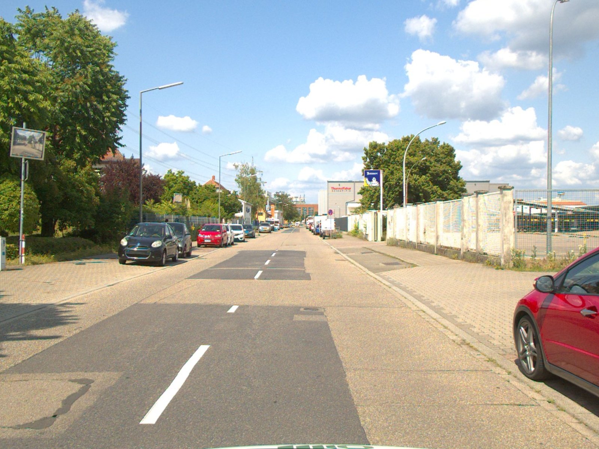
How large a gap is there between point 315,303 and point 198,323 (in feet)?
9.89

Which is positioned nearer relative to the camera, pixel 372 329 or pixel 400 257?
pixel 372 329

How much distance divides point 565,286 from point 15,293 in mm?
11266

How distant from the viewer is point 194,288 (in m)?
14.1

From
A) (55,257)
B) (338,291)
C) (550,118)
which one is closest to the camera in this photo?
(338,291)

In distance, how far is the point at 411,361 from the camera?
6.80 m

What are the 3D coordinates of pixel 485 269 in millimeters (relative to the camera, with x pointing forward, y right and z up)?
(17825, 5453, -1260)

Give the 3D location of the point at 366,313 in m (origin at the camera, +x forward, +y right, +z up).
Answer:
(10.44, 1.16, -1.47)

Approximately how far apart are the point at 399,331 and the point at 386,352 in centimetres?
147

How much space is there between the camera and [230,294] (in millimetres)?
12850

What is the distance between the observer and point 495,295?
12.0 m

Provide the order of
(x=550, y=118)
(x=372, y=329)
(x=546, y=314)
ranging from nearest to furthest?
(x=546, y=314) < (x=372, y=329) < (x=550, y=118)

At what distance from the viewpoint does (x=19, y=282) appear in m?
14.8

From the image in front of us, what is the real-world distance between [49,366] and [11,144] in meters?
14.5

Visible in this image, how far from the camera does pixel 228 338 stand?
26.5 feet

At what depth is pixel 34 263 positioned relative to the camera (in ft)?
65.7

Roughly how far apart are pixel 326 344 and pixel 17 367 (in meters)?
3.56

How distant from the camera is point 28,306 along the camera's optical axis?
11180 mm

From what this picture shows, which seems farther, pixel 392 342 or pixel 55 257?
pixel 55 257

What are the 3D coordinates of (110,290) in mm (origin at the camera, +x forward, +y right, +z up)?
(13651, -4285, -1431)

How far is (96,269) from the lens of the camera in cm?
1945

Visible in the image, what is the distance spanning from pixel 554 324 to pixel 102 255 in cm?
2300

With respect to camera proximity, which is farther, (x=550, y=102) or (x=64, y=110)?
(x=64, y=110)
